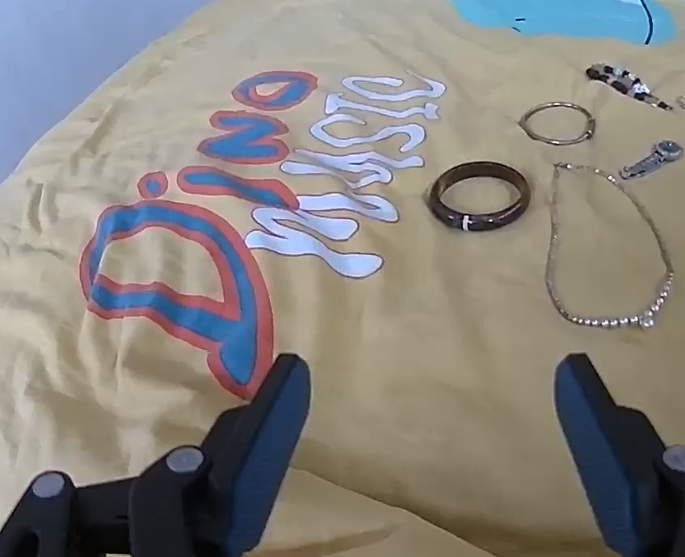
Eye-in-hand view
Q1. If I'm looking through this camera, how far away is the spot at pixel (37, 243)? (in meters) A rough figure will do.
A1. about 0.45 meters

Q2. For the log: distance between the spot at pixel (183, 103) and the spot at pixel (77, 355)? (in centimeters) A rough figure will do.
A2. about 36 centimeters

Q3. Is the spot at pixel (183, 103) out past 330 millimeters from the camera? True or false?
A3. true

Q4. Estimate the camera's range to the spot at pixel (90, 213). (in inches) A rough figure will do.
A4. about 18 inches

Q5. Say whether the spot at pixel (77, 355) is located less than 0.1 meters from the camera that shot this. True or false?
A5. false

